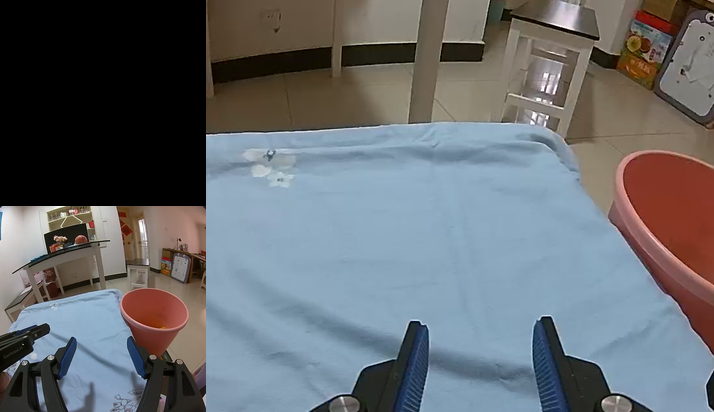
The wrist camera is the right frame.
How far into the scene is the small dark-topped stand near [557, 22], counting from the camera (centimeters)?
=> Relative to the camera, the small dark-topped stand near [557, 22] sits at a depth of 130.7 cm.
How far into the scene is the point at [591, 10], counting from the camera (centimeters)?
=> Relative to the camera, the point at [591, 10] sits at a depth of 177.3 cm.
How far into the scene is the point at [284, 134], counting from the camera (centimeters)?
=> Relative to the camera, the point at [284, 134] sits at a depth of 34.8 cm.
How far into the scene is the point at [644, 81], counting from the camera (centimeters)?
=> Relative to the camera, the point at [644, 81] sits at a depth of 244.1 cm.
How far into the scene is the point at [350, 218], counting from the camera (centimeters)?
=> Relative to the camera, the point at [350, 218] sits at a depth of 29.1 cm.
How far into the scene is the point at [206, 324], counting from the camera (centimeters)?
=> Relative to the camera, the point at [206, 324] sits at a depth of 19.9 cm.
